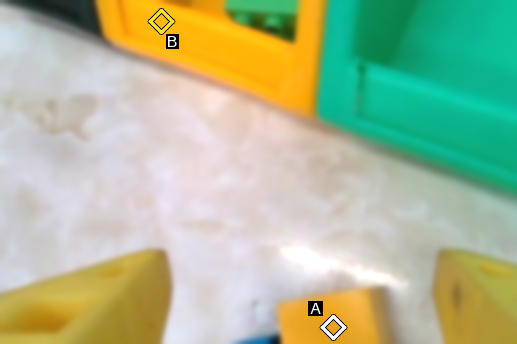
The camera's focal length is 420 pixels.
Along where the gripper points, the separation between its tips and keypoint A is 2.2 centimetres.
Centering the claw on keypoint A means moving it 1.0 centimetres right and 4.8 centimetres down.
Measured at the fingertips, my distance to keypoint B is 13.7 centimetres.
